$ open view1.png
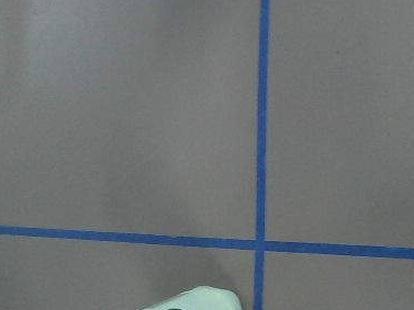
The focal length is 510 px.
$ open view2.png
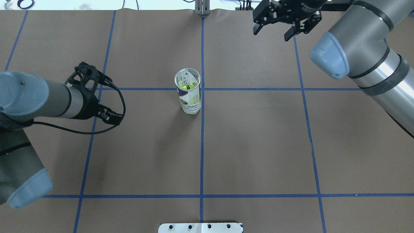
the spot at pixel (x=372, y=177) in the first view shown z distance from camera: 45.3 cm
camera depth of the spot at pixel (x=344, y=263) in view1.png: 45.8 cm
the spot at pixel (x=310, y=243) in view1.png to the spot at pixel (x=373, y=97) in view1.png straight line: 15.0 cm
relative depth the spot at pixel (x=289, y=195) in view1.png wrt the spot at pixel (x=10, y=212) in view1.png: -14.0 cm
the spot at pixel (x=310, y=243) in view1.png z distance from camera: 47.3 cm
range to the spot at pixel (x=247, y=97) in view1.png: 50.9 cm
